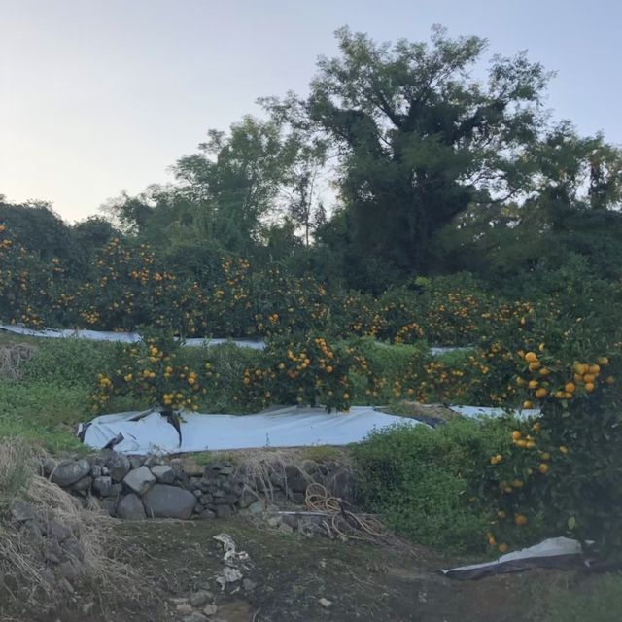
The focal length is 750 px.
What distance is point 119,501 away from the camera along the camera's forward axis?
582 centimetres

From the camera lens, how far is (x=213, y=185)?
26.9 metres

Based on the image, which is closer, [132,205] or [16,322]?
[16,322]

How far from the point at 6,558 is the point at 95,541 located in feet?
2.12

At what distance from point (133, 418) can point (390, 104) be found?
1817cm

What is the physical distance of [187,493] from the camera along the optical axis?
19.9 feet

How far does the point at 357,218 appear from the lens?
22844mm

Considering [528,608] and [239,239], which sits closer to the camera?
[528,608]

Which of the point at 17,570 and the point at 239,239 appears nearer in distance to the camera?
the point at 17,570

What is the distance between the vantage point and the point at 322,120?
24.2 m

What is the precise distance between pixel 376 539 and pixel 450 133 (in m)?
18.3

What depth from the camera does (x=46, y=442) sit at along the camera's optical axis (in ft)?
19.8

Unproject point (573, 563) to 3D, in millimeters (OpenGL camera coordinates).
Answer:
(1562, -1498, -4465)

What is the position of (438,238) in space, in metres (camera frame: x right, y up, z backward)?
(3.72, 2.11, -21.89)

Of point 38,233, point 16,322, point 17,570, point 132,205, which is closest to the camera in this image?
point 17,570

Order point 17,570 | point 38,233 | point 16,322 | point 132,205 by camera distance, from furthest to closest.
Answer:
point 132,205
point 38,233
point 16,322
point 17,570

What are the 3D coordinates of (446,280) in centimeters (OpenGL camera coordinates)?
(324, 73, -1798)

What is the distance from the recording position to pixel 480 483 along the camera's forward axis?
447 cm

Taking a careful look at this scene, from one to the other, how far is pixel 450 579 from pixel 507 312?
8515 mm

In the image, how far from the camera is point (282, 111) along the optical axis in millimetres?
26016

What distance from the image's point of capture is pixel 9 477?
4.73 meters

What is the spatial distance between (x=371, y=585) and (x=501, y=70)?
2066 centimetres

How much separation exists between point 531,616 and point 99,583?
8.08 ft
